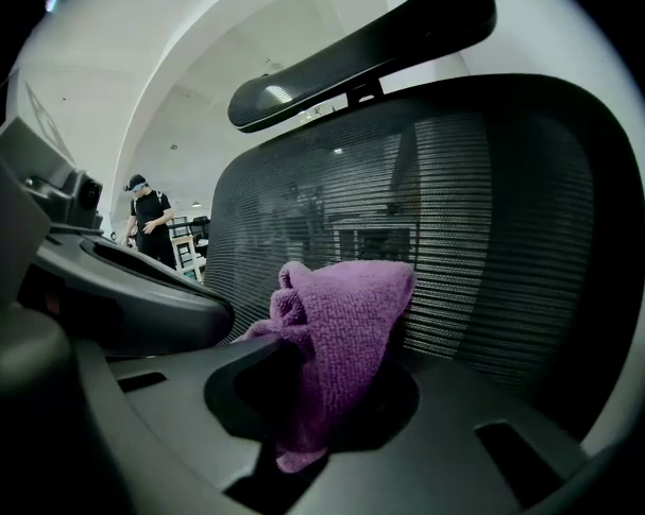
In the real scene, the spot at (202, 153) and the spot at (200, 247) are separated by 2.779 m, point to point.
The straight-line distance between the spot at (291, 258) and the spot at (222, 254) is 0.136 m.
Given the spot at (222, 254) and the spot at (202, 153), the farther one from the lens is the spot at (202, 153).
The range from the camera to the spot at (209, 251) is 0.240 m.
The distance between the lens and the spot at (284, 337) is 0.081 m.
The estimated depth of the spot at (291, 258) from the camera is 0.148 m.
